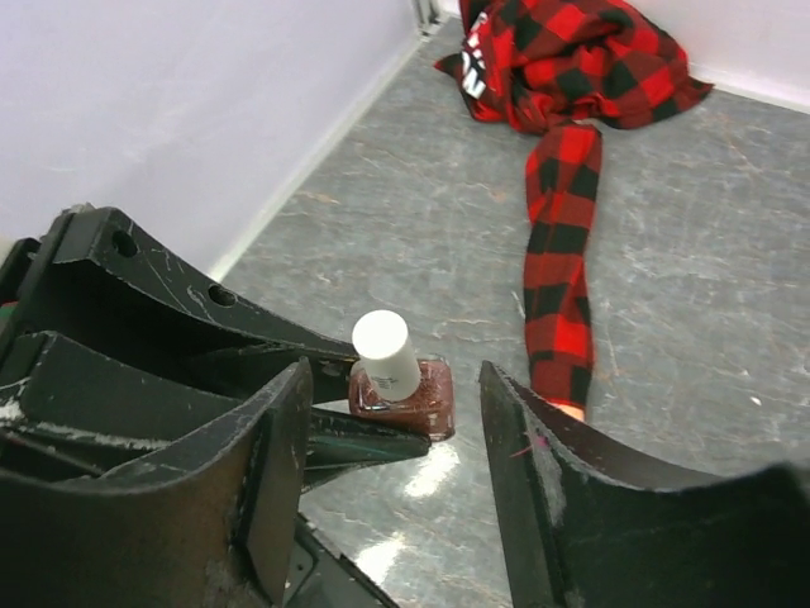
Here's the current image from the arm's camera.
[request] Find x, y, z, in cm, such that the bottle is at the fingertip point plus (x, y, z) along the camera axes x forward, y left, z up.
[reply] 0.3, 0.0, -0.5
